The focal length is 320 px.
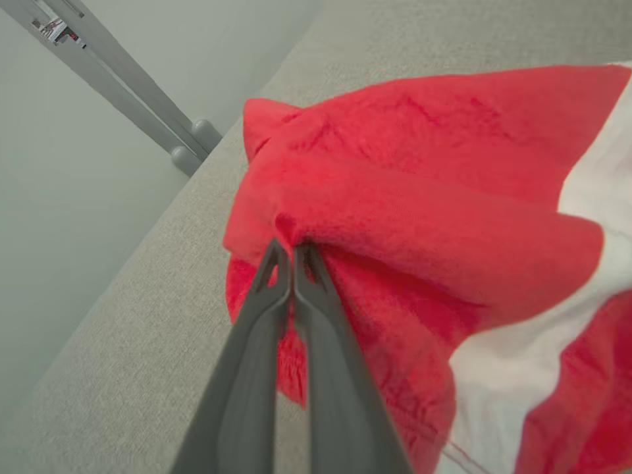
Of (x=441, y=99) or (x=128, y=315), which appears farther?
(x=128, y=315)

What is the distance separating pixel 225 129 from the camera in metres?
0.648

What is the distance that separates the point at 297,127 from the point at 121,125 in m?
0.487

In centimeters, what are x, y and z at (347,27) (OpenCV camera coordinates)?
(3.5, -23.3, 35.2)

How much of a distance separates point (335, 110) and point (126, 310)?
25.9 centimetres

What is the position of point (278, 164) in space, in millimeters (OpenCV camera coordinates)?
(-14, -27, 118)

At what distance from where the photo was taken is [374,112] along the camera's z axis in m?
0.134

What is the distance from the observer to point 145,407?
217 millimetres

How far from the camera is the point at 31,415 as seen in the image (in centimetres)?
26.2

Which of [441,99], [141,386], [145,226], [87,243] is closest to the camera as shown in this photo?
[441,99]

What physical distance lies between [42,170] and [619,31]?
0.647 metres

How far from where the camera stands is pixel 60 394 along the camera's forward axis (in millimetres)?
258

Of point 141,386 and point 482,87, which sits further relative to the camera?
point 141,386

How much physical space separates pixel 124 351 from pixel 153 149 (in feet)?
1.342

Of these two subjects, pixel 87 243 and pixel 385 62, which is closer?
pixel 385 62

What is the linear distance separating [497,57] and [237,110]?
0.512 m

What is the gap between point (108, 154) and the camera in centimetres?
48.5

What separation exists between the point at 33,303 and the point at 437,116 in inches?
25.35

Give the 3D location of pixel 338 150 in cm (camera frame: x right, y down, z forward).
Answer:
(0.9, -3.4, 12.8)

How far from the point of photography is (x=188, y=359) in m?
0.223

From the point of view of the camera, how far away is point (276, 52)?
26.20 inches

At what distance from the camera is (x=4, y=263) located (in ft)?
1.397

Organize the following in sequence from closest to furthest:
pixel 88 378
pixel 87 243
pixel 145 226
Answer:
pixel 88 378 < pixel 87 243 < pixel 145 226
